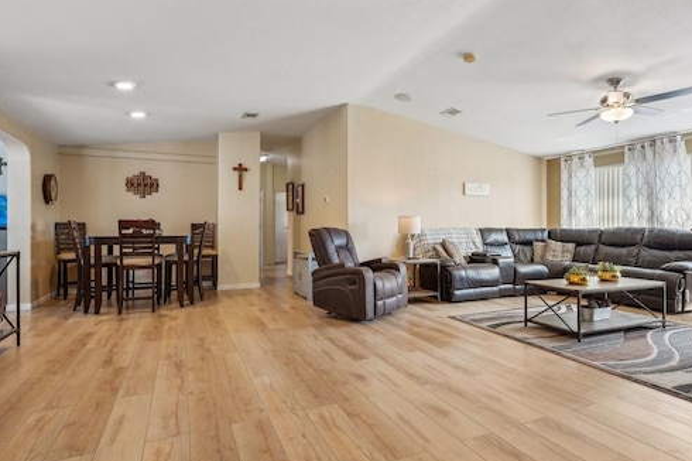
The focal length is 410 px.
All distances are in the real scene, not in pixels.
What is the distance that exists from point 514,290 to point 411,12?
416 cm

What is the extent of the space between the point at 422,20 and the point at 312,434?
3178mm

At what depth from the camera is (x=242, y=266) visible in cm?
688

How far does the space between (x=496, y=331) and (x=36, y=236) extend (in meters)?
5.68

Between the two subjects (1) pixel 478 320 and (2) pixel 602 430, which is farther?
(1) pixel 478 320

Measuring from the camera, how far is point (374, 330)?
13.5 feet

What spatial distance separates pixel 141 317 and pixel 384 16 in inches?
156

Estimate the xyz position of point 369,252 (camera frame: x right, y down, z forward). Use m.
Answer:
(0.34, 0.31, 5.97)

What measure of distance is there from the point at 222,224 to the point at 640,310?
600cm

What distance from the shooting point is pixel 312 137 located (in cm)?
705

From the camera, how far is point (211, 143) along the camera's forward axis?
294 inches

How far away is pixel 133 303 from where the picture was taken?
219 inches

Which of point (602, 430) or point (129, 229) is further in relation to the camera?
point (129, 229)

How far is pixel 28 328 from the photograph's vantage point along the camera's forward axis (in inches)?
165

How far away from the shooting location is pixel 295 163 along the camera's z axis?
824 centimetres

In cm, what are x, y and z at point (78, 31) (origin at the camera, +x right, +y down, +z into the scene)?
(-186, -138, 295)

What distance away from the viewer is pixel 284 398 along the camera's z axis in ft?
8.19

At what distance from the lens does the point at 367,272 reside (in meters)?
4.45

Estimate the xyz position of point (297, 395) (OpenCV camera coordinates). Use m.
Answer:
(-0.29, 1.00, 2.54)

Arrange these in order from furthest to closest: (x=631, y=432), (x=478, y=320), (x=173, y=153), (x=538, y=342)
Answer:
(x=173, y=153), (x=478, y=320), (x=538, y=342), (x=631, y=432)

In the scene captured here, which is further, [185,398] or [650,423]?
[185,398]

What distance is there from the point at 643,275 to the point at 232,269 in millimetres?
5806

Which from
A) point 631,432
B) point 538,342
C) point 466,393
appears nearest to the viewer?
point 631,432
